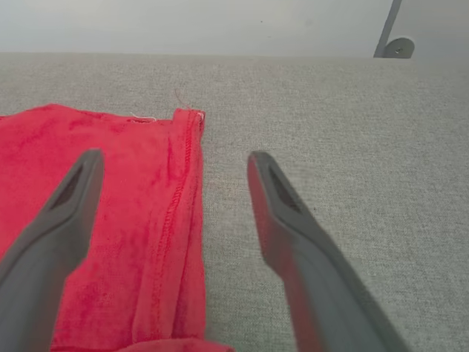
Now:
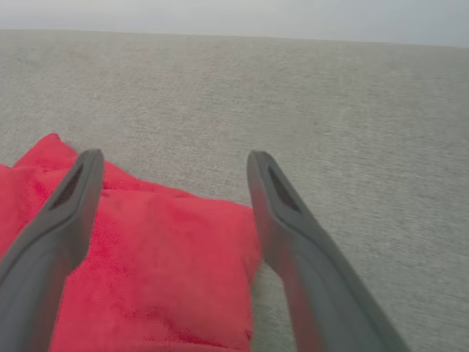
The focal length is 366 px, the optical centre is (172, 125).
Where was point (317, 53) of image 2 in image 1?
[156, 67]
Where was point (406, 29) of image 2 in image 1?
[246, 40]
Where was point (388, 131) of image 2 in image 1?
[205, 139]
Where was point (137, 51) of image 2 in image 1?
out of view
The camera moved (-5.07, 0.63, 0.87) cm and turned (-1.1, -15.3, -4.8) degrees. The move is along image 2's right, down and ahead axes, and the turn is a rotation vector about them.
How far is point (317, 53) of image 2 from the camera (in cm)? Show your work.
In image 1: (156, 67)
Lens distortion: small
With the camera's turn undone = (156, 67) rotated by (1.1, 15.3, 4.8) degrees = (261, 61)
Shift in x = 261 - 317 = -56 px
Pixels from centre = 261 - 172 = 89 px
Depth = (focal length * move right - pixels from centre * move ahead) / shift = (366 * (-5.07) - 89 * 0.87) / (-56) = (-1855.62 - 77.43) / (-56) = -1933.05 / (-56) = 34.5 cm
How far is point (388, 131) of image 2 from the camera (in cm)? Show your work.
In image 1: (205, 139)
Lens distortion: small
With the camera's turn undone = (205, 139) rotated by (1.1, 15.3, 4.8) degrees = (307, 140)
Shift in x = 307 - 388 = -81 px
Pixels from centre = 307 - 172 = 135 px
Depth = (focal length * move right - pixels from centre * move ahead) / shift = (366 * (-5.07) - 135 * 0.87) / (-81) = (-1855.62 - 117.45) / (-81) = -1973.07 / (-81) = 24.4 cm
